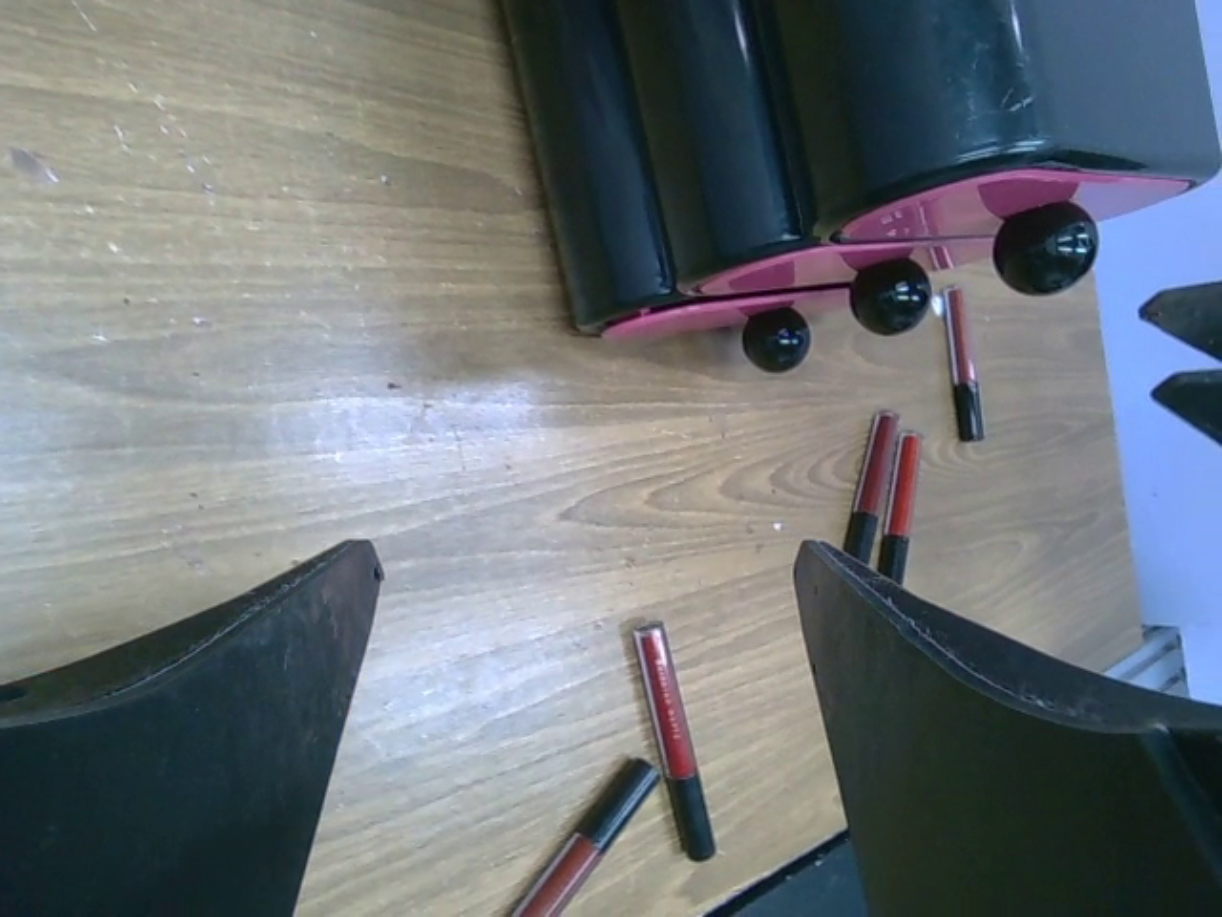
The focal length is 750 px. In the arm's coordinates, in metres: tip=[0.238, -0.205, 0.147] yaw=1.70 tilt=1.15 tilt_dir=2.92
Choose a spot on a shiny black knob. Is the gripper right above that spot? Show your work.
Shiny black knob: pixel (1045, 247)
Going straight down, the gripper lands at: (361, 571)
Offset right in the picture: about 0.157 m
Offset up in the picture: about 0.100 m
Picture right, in the arm's axes = (cos(yaw), sin(yaw)) = (cos(1.70), sin(1.70)) = (-0.129, 0.992)
Picture up, in the arm's axes = (-sin(yaw), cos(yaw)) = (-0.992, -0.129)
Move = offset right * picture right + offset up * picture up = 0.157 * (-0.129, 0.992) + 0.100 * (-0.992, -0.129) = (-0.119, 0.143) m
New position = tip + move = (0.238, -0.205) + (-0.119, 0.143) = (0.119, -0.062) m
Distance to move = sqrt((-0.119)^2 + 0.143^2) = 0.186 m
Lined up (within 0.02 m)? 0.186 >= 0.02, so no
